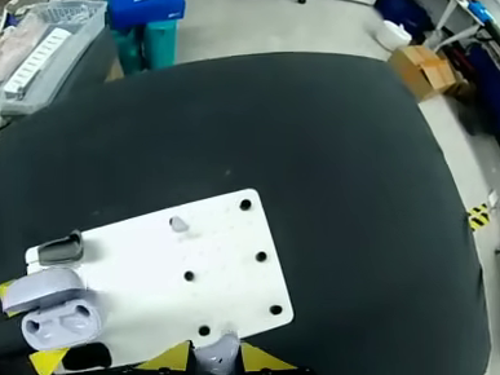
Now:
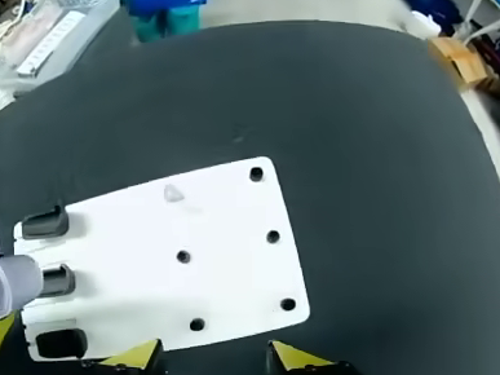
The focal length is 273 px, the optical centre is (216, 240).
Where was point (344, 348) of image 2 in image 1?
[323, 344]
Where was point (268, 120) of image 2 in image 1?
[253, 155]
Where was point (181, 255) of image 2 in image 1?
[187, 275]
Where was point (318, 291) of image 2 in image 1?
[300, 298]
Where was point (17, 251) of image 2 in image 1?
[31, 275]
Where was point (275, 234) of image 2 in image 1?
[263, 254]
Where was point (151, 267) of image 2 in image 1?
[162, 285]
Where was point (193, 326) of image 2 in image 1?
[201, 332]
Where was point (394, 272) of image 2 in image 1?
[361, 278]
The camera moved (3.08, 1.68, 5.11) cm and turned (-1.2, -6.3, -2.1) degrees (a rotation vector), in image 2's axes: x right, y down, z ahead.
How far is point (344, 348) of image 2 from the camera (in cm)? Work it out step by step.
Same point in image 1: (323, 344)
Lens distortion: too large to triangulate
Depth ≈ 22.9 cm
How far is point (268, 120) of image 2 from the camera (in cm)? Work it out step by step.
Same point in image 1: (253, 155)
Lens distortion: too large to triangulate
Depth ≈ 27.0 cm
